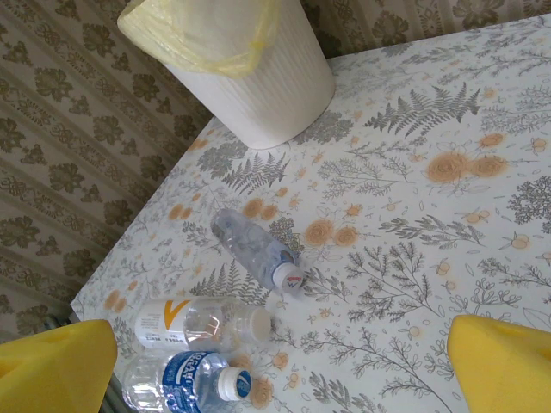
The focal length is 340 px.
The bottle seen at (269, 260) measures 5.3 centimeters across.
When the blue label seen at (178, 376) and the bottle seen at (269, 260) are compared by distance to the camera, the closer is the blue label.
